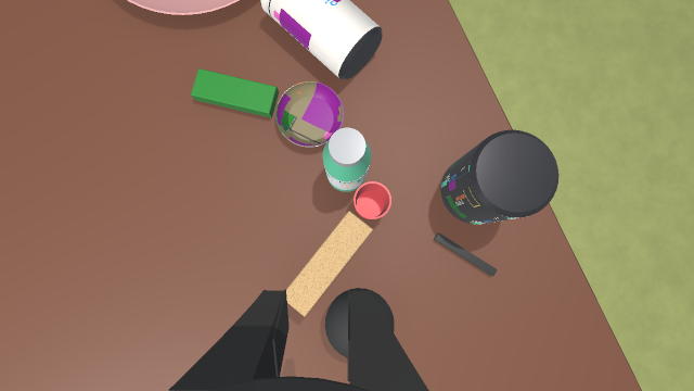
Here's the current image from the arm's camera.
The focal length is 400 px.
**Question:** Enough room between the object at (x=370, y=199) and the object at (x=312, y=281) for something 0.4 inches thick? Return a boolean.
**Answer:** False

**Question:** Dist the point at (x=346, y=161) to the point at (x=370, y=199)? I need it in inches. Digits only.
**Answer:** 4.6

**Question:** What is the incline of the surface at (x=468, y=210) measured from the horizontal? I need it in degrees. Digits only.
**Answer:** 90

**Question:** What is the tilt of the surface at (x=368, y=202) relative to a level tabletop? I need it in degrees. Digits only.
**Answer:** 0

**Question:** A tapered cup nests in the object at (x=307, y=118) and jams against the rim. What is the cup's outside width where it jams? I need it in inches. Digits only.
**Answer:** 2.8

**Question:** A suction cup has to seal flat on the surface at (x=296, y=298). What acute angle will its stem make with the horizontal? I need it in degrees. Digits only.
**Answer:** 90

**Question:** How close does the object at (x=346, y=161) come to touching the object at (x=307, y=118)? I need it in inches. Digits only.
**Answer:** 0.5

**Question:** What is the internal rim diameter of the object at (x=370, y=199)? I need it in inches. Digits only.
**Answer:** 1.3

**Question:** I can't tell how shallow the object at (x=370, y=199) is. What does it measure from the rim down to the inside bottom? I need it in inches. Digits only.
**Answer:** 1.5

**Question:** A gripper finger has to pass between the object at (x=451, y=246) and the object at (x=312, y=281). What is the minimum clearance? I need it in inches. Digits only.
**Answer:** 2.7

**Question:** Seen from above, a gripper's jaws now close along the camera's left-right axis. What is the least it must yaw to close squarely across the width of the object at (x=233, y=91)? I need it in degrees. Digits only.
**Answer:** 79

